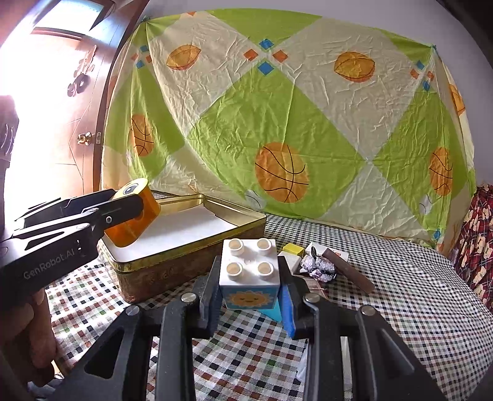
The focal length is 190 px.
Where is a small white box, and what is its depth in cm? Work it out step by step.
Position in the image: (249, 276)
Edge pixels: (219, 274), (278, 273)
Size in the image = √((278 - 219)² + (274 - 273)²) = 59 px
Physical size ≈ 3.1 cm
Distance = focal length × physical size / size in the image = 190 × 3.1 / 59 = 10.0 cm
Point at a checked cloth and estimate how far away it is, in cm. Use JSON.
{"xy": [250, 359], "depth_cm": 12.7}
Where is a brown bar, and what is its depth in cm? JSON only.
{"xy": [341, 265], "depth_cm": 24.7}
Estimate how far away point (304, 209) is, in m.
0.515
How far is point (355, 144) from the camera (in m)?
0.433
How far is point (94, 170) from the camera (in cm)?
63.3
